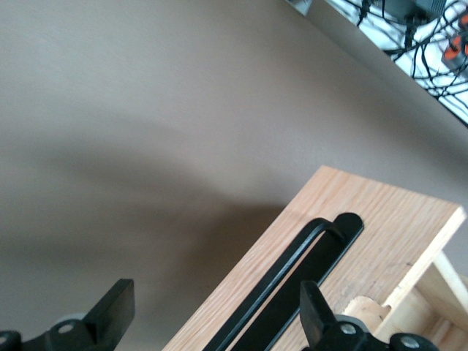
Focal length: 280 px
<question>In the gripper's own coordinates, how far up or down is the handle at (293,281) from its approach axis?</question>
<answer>31 millimeters down.</answer>
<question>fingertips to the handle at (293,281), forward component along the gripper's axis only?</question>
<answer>41 millimeters.</answer>
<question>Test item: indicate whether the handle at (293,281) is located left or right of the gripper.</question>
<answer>Right.</answer>
